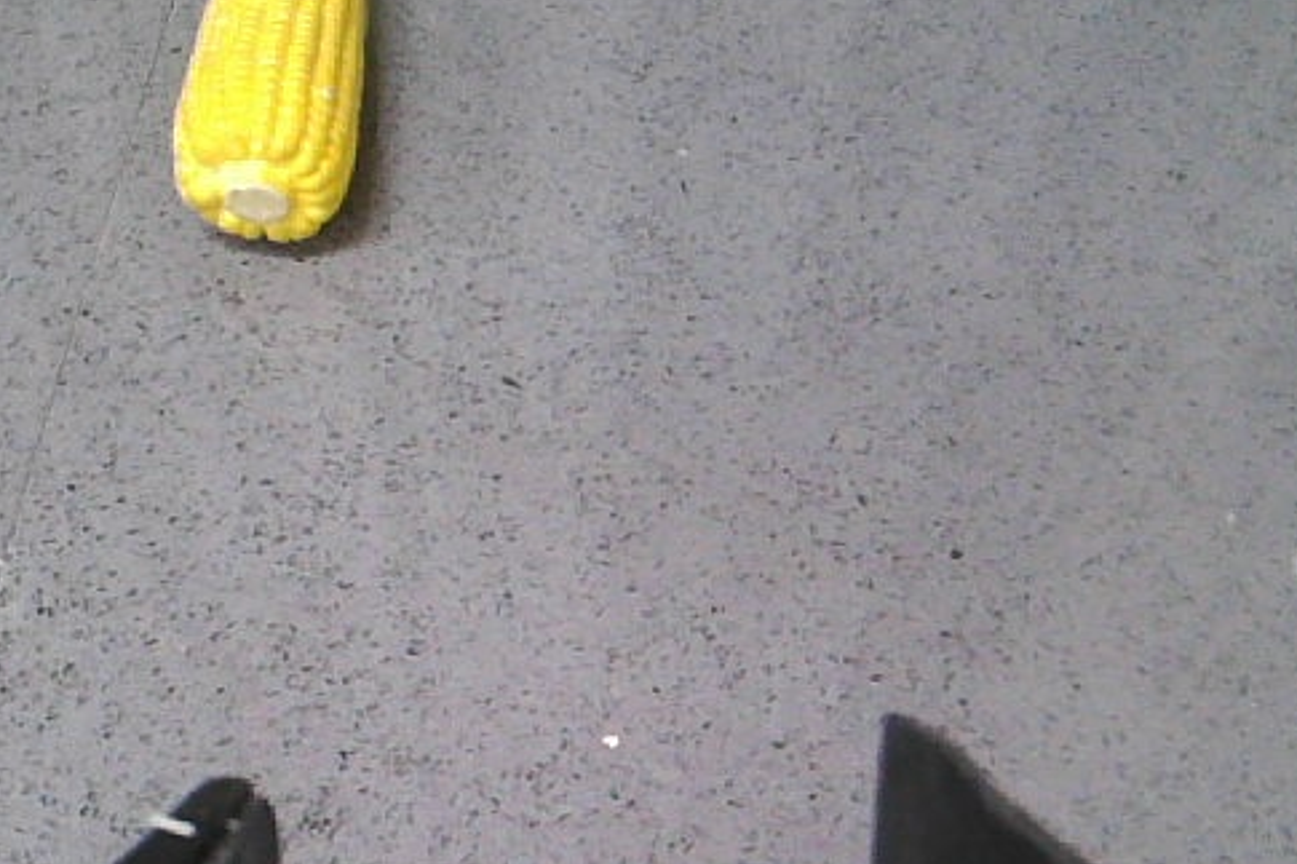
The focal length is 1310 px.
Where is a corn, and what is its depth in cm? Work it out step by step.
Pixel: (266, 113)
Endpoints: (195, 54), (362, 72)
Size in the image = √((362 − 195)² + (72 − 54)²) = 168 px
Actual size ≈ 4.9 cm
Depth = focal length × actual size ÷ size in the image = 1310 × 4.9 ÷ 168 = 38.2 cm
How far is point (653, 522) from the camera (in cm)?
33.7
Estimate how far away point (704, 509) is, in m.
0.340
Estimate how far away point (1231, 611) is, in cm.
32.6
